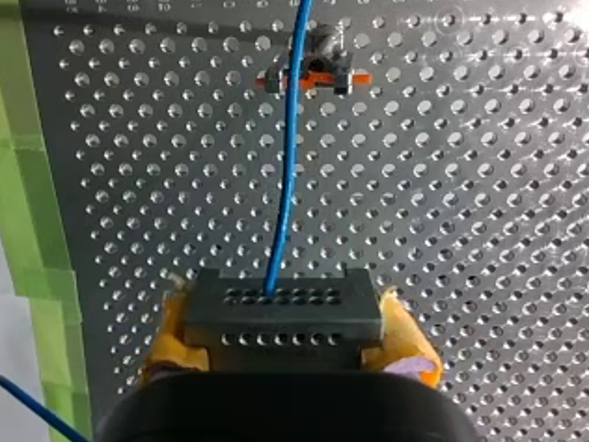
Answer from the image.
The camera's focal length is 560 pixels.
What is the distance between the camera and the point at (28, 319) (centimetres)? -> From where the picture was taken, the point at (28, 319) is about 44.0 centimeters away.
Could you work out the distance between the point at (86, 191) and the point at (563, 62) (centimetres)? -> The segment joining the point at (86, 191) and the point at (563, 62) has a length of 31.8 centimeters.
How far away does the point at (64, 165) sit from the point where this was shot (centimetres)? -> From the lens, the point at (64, 165) is about 38.8 centimeters away.
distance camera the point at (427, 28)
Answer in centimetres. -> The picture puts the point at (427, 28) at a depth of 33.8 centimeters.
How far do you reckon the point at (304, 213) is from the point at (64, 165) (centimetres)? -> In the real scene, the point at (304, 213) and the point at (64, 165) are separated by 17.1 centimeters, point to point.
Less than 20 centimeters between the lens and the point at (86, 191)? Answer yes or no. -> No
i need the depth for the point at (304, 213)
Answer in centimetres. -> The estimated depth of the point at (304, 213) from the camera is 38.6 centimeters.
